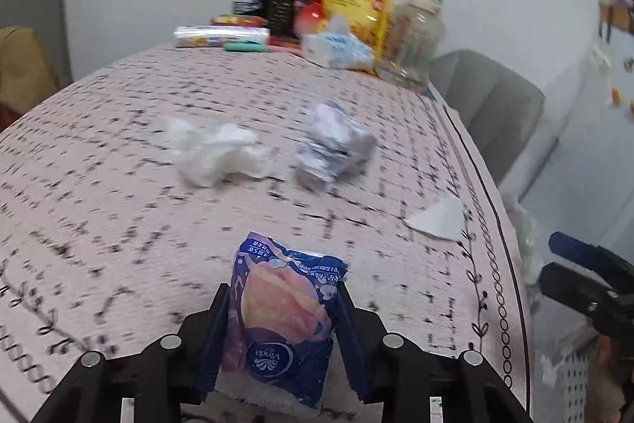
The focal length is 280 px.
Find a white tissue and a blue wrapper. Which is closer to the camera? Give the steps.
White tissue: at (211, 153), depth: about 16.4 cm
Blue wrapper: at (284, 294), depth: about 10.6 cm
Compare the depths: 10.6 < 16.4
Closer: blue wrapper
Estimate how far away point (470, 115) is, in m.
0.681
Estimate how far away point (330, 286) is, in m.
0.112
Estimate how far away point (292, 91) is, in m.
0.357
